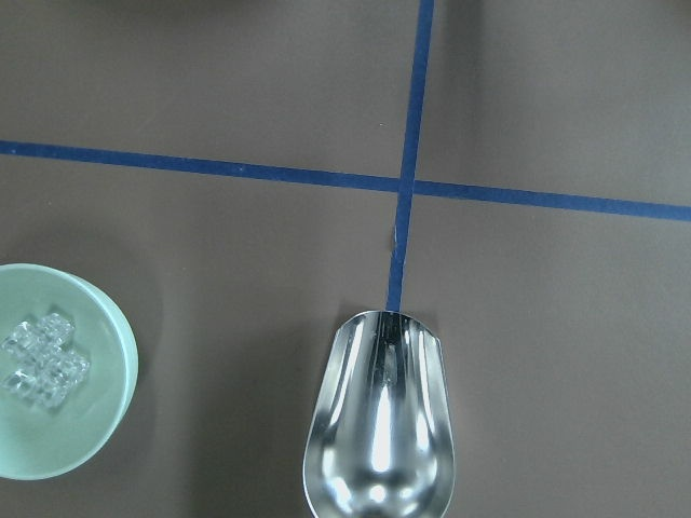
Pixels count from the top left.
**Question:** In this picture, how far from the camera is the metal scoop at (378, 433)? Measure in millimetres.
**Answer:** 328 mm

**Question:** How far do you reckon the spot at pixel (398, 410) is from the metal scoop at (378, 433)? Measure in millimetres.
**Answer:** 20 mm

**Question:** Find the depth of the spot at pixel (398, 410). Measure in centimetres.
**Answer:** 33.0 cm

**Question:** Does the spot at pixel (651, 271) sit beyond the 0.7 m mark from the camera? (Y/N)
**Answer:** N

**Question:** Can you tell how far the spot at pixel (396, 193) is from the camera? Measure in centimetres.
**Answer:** 35.1 cm

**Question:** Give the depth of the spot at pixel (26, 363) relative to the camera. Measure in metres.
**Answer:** 0.358 m

